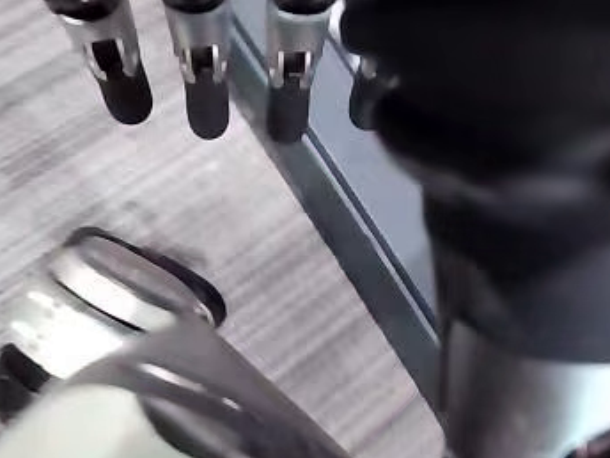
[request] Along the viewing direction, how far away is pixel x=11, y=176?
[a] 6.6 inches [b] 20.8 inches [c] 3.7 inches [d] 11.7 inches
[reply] b
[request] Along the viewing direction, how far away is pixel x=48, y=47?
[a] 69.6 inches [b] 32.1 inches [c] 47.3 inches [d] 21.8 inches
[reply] d
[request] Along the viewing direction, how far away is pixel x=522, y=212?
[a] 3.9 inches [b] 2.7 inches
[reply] b
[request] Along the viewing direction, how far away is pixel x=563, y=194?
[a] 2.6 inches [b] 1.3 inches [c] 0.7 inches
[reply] a
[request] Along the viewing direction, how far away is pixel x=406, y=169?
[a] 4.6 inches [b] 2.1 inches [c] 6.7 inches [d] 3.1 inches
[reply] d
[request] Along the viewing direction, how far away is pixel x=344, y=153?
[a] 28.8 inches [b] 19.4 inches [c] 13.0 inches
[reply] b
